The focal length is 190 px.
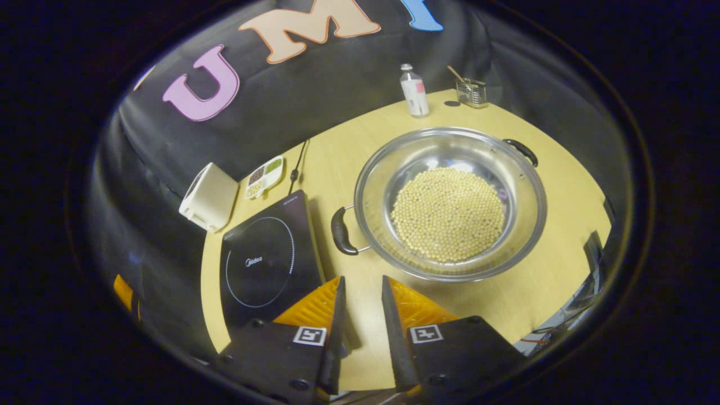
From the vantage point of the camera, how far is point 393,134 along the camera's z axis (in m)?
0.445

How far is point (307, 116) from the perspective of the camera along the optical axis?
20.54 inches

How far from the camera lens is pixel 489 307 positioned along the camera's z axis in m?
0.166

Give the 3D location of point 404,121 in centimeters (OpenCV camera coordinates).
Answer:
(12.5, -28.0, 46.4)

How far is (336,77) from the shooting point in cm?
42.7

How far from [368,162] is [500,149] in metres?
0.235

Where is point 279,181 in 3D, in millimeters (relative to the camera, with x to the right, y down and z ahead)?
(-249, -88, 518)

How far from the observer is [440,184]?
11.88 inches

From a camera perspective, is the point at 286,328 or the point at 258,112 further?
the point at 258,112

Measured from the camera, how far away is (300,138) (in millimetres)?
590

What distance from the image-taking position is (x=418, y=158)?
31.5 centimetres

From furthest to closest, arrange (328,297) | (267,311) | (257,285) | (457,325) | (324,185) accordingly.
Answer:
(324,185) > (257,285) > (267,311) > (328,297) > (457,325)

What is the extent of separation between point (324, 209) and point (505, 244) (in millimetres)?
346

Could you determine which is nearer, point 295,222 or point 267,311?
point 267,311

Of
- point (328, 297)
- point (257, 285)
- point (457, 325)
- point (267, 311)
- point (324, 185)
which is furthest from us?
point (324, 185)

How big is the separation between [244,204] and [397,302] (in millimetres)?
598

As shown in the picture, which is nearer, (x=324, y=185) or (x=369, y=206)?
(x=369, y=206)

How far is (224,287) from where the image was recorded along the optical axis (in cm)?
26.9

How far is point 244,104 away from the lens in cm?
40.0

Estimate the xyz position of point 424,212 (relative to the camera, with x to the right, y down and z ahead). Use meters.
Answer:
(0.105, 0.011, 0.287)

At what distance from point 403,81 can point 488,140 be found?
0.967 feet

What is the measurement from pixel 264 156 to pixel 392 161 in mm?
529

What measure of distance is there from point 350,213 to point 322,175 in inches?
6.82
